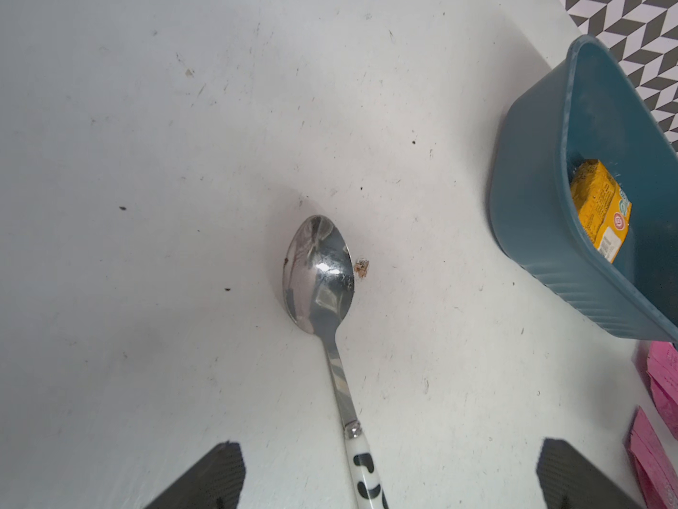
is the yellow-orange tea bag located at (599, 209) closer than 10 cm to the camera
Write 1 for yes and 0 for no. 0
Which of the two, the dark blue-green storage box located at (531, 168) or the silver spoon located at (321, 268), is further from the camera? the dark blue-green storage box
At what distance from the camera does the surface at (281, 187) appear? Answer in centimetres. approximately 16.4 cm
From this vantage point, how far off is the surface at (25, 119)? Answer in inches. approximately 4.8 in
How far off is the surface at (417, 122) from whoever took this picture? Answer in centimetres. approximately 21.9 cm
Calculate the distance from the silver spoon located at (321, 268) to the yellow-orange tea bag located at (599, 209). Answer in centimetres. approximately 27.0 cm
